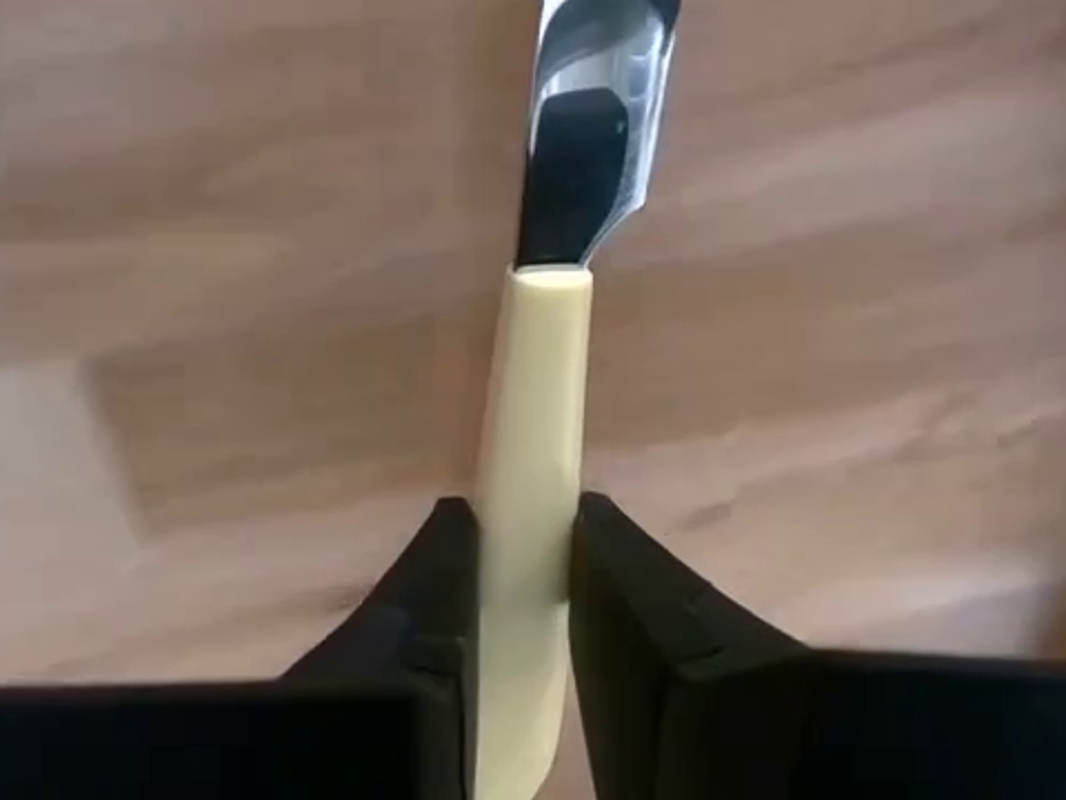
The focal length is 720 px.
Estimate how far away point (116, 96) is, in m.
0.087
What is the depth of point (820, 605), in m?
0.150
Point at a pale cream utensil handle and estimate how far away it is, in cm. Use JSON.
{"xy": [529, 465], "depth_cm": 10.1}
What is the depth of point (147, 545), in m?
0.117
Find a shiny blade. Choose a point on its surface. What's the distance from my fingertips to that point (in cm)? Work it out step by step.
Where the fingertips would meet: pixel (512, 524), depth ≈ 10.9 cm
Shiny blade: pixel (607, 36), depth ≈ 9.0 cm
Ahead = object depth − fingertip depth = 9.0 − 10.9 = -1.9 cm
Right of the fingertips ≈ 1.0 cm
Down from the fingertips ≈ -6.5 cm
Total distance = √(ahead² + right² + down²) = √((-1.9)² + 1.0² + (-6.5)²) = 6.8 cm
